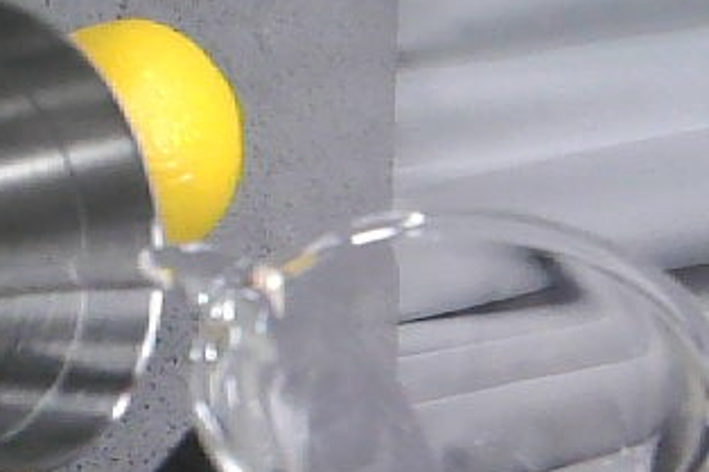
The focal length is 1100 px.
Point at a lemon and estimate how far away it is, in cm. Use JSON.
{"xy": [172, 93], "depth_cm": 30.1}
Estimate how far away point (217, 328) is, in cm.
10.3
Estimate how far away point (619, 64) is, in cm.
74.8
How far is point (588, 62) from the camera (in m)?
0.755
